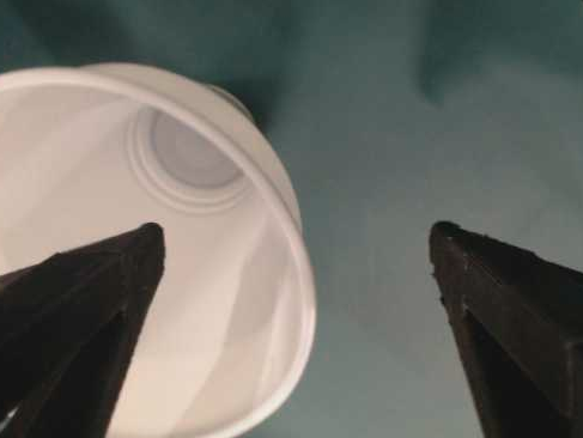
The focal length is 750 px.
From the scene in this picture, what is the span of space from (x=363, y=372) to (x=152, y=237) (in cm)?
12.3

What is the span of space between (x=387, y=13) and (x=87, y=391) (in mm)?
121

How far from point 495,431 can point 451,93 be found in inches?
4.28

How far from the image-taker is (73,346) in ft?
0.282

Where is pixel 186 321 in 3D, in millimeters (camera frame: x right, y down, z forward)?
(-25, 24, 179)

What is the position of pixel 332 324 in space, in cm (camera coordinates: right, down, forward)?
(1.2, 3.1, 22.1)

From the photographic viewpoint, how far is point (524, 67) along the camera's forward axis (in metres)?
0.183

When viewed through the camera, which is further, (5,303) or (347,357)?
(347,357)

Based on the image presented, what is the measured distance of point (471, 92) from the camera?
18.7 centimetres

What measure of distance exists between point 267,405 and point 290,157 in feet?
0.251

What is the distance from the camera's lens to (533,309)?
79 millimetres

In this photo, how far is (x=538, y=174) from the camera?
7.63 inches

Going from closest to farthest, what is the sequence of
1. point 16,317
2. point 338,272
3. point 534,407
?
point 16,317 → point 534,407 → point 338,272

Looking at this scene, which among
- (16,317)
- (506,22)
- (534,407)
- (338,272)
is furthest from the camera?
(338,272)

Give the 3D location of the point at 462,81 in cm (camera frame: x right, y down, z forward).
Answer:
(4.3, -3.4, 18.7)

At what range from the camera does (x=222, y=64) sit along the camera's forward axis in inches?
7.61

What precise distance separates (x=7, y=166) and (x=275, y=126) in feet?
0.235

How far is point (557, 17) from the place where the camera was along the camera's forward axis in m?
0.177

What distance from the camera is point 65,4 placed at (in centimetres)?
19.3

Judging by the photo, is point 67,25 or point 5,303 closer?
point 5,303

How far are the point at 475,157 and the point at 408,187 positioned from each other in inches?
0.76

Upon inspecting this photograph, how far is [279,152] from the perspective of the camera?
0.201m

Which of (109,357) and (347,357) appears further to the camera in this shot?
(347,357)
